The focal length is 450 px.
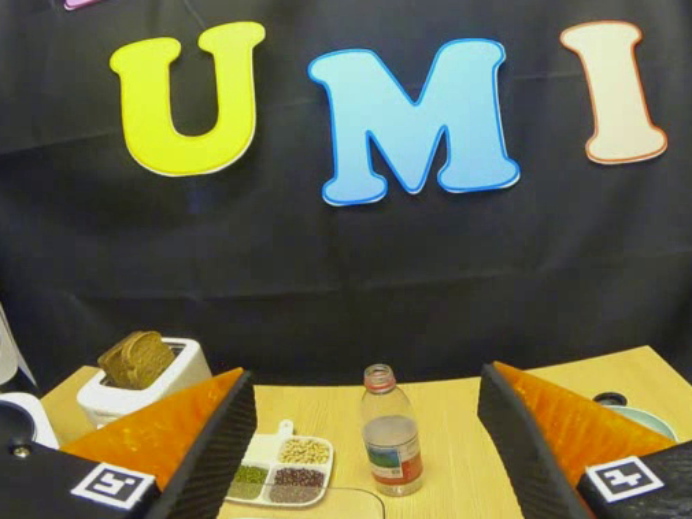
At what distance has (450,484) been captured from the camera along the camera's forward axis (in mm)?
472

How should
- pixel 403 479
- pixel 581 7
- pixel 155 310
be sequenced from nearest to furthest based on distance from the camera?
pixel 403 479 → pixel 581 7 → pixel 155 310

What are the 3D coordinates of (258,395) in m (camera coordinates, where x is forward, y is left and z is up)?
(0.730, 0.152, -0.273)

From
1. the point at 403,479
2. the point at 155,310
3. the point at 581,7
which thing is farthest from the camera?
the point at 155,310

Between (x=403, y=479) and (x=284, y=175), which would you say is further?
(x=284, y=175)

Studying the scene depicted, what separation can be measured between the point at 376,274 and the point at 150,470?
0.70 metres

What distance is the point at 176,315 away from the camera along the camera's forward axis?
0.83m

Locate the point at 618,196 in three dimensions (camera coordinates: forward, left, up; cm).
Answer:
(68.5, -49.6, 11.1)

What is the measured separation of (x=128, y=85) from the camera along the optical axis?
2.371ft

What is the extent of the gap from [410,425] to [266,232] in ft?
1.57

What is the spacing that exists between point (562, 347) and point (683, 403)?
1.022ft

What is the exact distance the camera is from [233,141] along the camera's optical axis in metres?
0.74

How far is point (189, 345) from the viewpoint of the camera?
1.970ft

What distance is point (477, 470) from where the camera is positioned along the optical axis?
0.49m

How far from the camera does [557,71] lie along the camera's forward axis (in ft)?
2.14

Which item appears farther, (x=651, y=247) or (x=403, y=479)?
(x=651, y=247)

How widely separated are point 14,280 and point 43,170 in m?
0.28

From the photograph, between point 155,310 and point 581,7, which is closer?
point 581,7

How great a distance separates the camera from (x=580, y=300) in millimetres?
741

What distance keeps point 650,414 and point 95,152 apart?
3.503ft

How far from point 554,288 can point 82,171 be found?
94.8 cm

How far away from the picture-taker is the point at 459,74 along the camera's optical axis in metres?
0.68

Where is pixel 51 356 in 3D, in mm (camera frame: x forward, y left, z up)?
(823, 665, -284)
